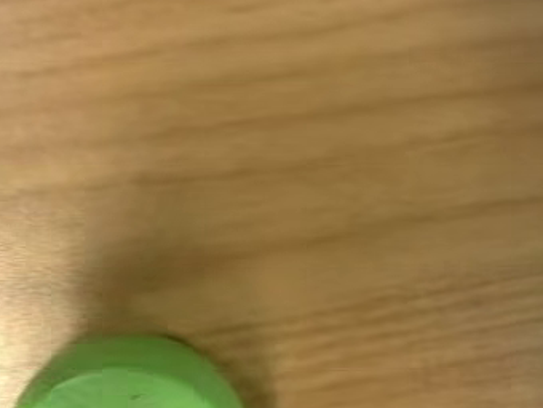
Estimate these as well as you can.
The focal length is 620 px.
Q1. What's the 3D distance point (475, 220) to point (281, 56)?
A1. 56 mm

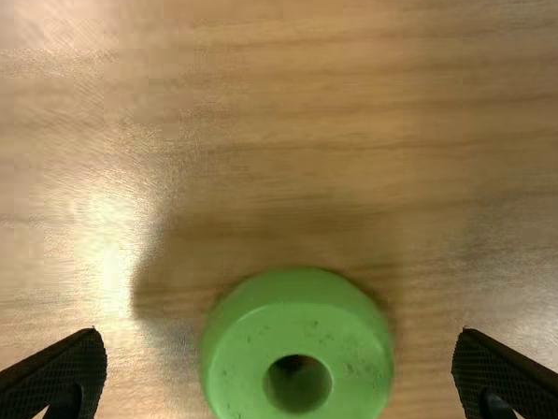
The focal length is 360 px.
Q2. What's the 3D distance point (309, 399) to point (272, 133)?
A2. 73 mm

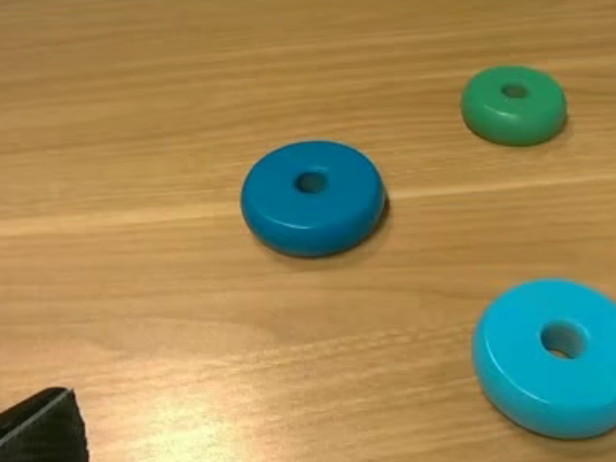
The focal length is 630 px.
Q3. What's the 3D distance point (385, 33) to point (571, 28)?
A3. 131 mm

